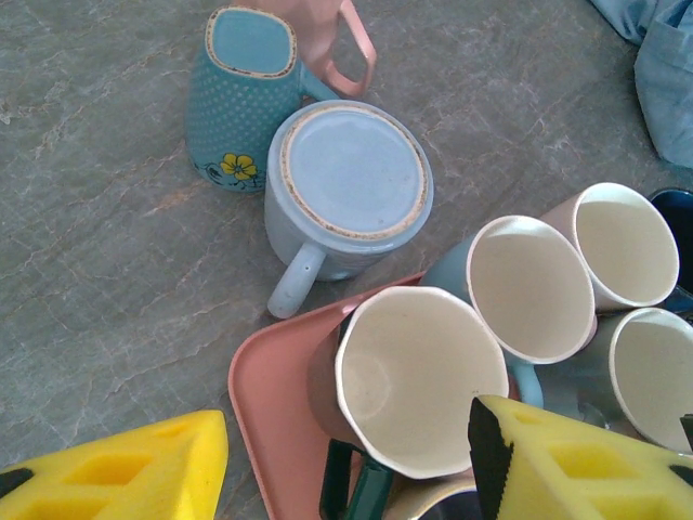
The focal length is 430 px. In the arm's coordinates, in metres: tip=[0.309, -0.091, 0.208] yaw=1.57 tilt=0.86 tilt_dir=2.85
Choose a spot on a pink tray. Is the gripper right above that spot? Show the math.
Pink tray: pixel (285, 441)
Going straight down, the gripper lands at: (257, 421)
Offset right in the picture ≈ 0.018 m
Offset up in the picture ≈ -0.013 m
Picture right, in the arm's axes = (cos(yaw), sin(yaw)) = (cos(1.57), sin(1.57)) = (0.001, 1.000)
Picture up, in the arm's axes = (-sin(yaw), cos(yaw)) = (-1.000, 0.001)
Move = offset right × picture right + offset up × picture up = 0.018 × (0.001, 1.000) + (-0.013) × (-1.000, 0.001) = (0.013, 0.018) m
Target = tip + move = (0.309, -0.091) + (0.013, 0.018) = (0.322, -0.073) m
Distance to move = √(0.013² + 0.018²) = 0.022 m
Lined up (within 0.02 m)? 0.022 ≥ 0.02, so no
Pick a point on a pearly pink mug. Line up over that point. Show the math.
Pearly pink mug: pixel (314, 18)
Going straight down, the gripper lands at: (257, 421)
Offset right in the picture ≈ 0.014 m
Offset up in the picture ≈ 0.248 m
Picture right, in the arm's axes = (cos(yaw), sin(yaw)) = (cos(1.57), sin(1.57)) = (0.001, 1.000)
Picture up, in the arm's axes = (-sin(yaw), cos(yaw)) = (-1.000, 0.001)
Move = offset right × picture right + offset up × picture up = 0.014 × (0.001, 1.000) + 0.248 × (-1.000, 0.001) = (-0.248, 0.014) m
Target = tip + move = (0.309, -0.091) + (-0.248, 0.014) = (0.061, -0.077) m
Distance to move = √((-0.248)² + 0.014²) = 0.248 m
Already lined up (within 0.02 m)? 0.248 ≥ 0.02, so no
